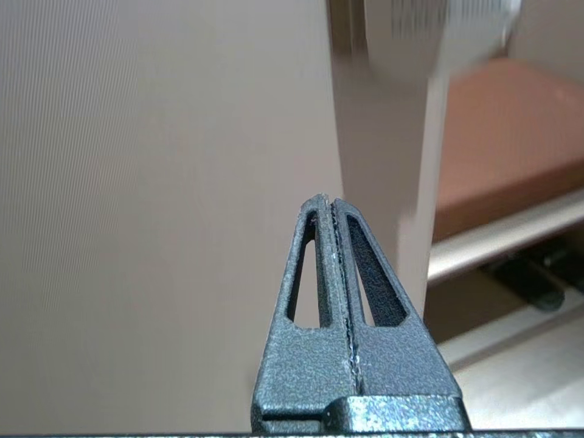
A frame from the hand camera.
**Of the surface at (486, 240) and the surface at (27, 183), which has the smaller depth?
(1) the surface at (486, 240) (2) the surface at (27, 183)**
(2)

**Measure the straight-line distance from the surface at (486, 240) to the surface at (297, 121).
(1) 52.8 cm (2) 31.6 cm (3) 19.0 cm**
(1)

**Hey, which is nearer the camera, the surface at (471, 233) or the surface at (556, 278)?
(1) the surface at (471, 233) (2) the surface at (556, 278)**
(1)

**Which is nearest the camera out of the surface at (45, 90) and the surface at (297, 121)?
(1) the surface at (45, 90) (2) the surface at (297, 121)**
(1)

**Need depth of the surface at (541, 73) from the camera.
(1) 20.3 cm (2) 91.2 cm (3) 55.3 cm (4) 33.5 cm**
(2)

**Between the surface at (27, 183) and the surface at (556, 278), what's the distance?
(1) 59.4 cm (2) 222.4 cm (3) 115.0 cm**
(3)

